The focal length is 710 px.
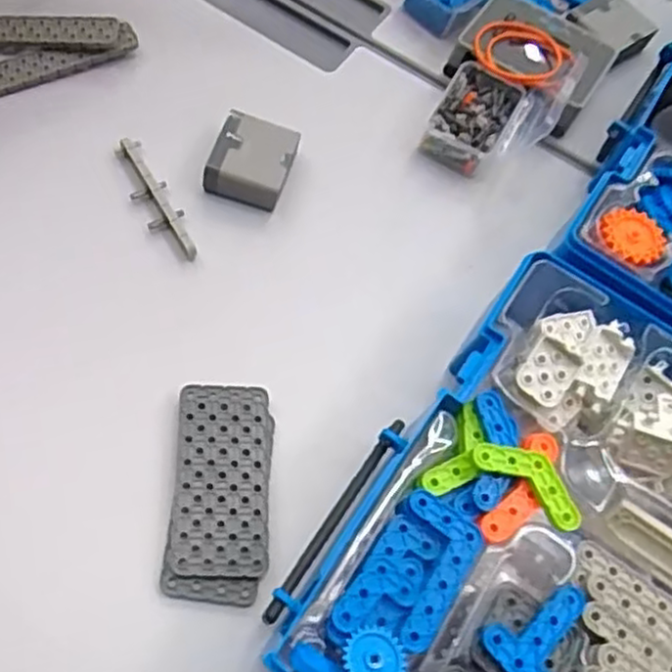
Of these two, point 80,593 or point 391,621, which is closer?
point 391,621

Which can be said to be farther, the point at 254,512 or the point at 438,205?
the point at 438,205

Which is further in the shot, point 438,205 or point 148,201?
point 438,205

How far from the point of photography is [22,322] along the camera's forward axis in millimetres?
412

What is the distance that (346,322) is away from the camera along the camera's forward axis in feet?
1.495

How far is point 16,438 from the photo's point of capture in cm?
39.0

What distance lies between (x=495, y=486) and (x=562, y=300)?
0.113 meters

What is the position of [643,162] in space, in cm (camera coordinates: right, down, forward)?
(18.4, -10.6, 45.1)

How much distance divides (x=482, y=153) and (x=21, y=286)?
315mm

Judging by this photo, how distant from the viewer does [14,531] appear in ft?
1.206

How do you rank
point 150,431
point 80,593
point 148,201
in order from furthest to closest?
point 148,201
point 150,431
point 80,593

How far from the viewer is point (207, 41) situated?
50.3 cm

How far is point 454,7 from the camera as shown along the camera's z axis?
1.748 feet

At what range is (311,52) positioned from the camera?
1.740ft

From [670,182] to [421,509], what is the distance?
0.261 metres

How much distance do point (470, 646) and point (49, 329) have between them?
0.932 feet

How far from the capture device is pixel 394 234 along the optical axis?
0.485 m

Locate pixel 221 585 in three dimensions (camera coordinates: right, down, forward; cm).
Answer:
(-5.9, 12.7, 36.4)

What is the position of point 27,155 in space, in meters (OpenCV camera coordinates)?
(-0.208, -0.122, 0.451)

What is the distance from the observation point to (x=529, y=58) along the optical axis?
0.528 m

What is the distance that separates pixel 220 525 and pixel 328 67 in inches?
13.66

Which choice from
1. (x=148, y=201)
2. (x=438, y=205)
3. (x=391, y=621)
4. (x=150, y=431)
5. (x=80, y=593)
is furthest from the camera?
(x=438, y=205)

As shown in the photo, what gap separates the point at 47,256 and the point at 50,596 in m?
0.201
